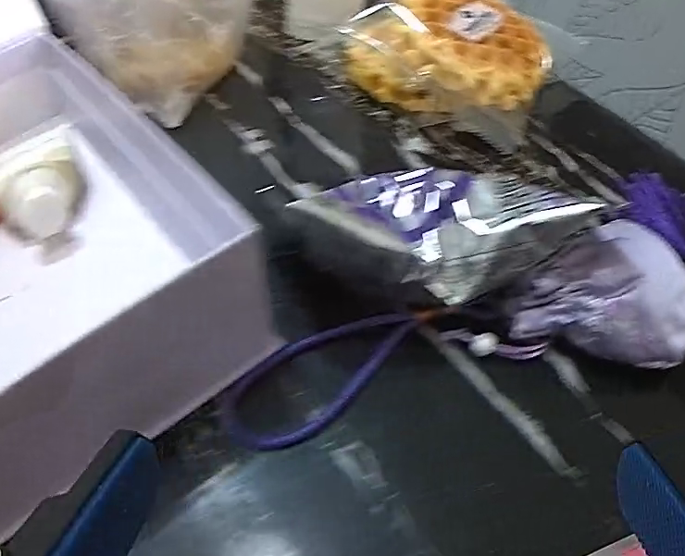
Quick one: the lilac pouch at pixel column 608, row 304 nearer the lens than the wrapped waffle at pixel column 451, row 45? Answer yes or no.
Yes
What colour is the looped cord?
dark purple
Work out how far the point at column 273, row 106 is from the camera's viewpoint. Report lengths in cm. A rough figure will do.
31
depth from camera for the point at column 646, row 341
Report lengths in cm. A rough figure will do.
18
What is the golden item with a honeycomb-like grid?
a wrapped waffle
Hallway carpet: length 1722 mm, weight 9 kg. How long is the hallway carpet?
1722 mm
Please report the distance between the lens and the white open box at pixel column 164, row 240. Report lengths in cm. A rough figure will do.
24
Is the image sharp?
No, it is somewhat blurry, with glare on the shiny surfaces.
